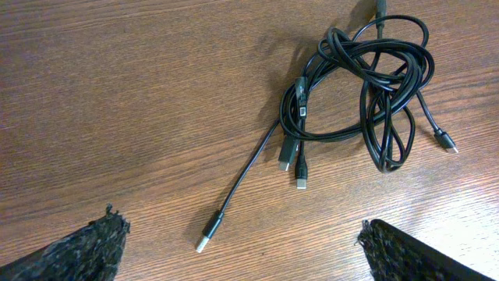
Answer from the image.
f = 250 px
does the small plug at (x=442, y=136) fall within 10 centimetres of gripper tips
No.
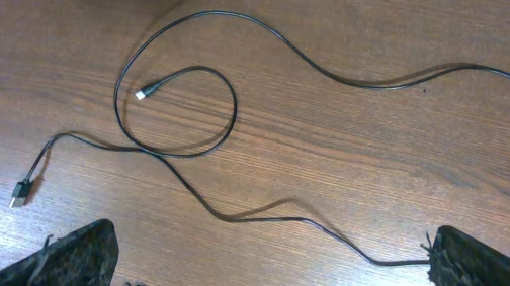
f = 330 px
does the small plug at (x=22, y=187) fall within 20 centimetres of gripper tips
No.
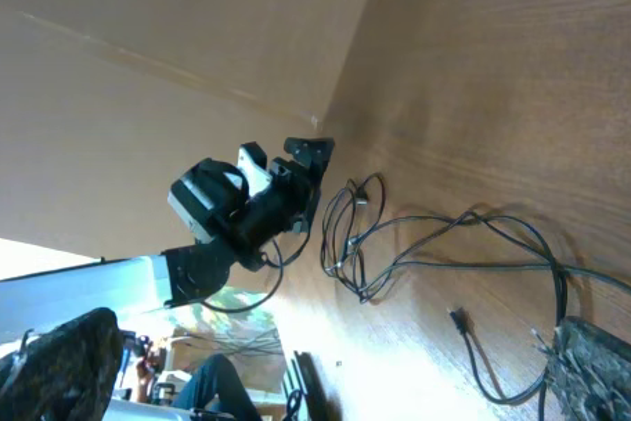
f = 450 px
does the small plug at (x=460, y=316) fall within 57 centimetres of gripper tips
Yes.
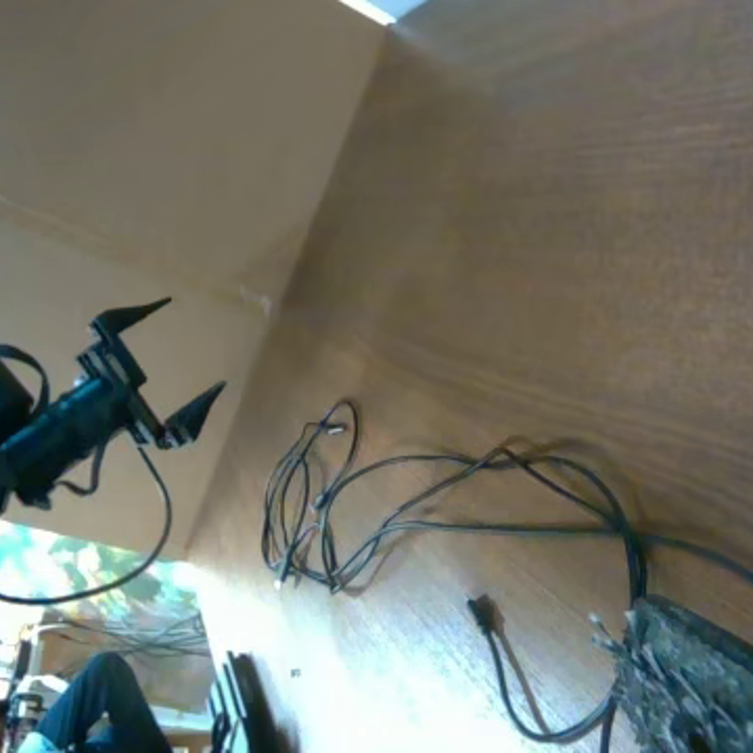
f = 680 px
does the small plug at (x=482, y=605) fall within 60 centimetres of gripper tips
Yes.
